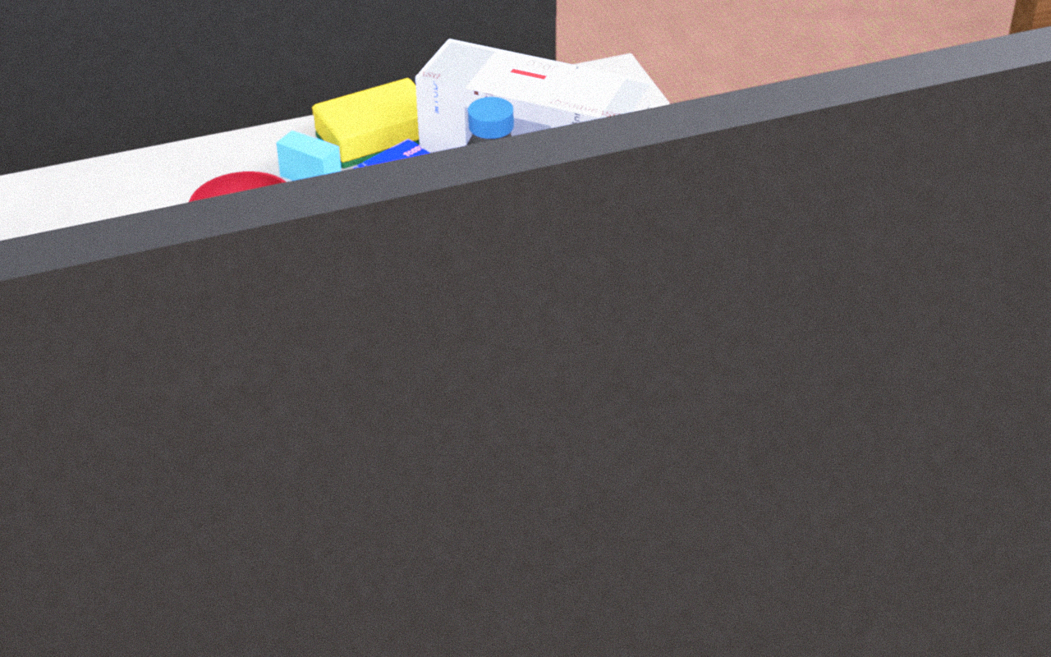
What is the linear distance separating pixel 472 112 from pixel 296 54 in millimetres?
643

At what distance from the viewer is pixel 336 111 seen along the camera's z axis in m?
1.39

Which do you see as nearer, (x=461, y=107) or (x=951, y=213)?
(x=951, y=213)

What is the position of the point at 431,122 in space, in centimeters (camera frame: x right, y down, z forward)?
(-7.6, -16.5, 131.5)

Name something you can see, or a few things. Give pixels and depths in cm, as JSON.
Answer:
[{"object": "block", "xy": [305, 156], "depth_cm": 133.5}]

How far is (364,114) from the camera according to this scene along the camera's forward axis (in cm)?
138.0

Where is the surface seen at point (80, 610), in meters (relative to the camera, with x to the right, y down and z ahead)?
(-0.155, 0.098, 0.568)

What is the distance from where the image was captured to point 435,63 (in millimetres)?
1306

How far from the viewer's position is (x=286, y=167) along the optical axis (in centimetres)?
135.6

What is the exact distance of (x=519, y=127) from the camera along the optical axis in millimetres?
1283

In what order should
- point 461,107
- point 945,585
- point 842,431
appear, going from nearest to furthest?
point 842,431, point 945,585, point 461,107

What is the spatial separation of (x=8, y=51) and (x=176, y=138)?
0.19m

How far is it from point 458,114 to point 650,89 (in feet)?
0.50

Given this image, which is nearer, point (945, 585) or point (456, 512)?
point (456, 512)

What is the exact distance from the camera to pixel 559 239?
0.54 meters

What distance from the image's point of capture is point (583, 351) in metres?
0.57

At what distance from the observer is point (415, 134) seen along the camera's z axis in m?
1.39

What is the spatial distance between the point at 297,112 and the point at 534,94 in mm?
498
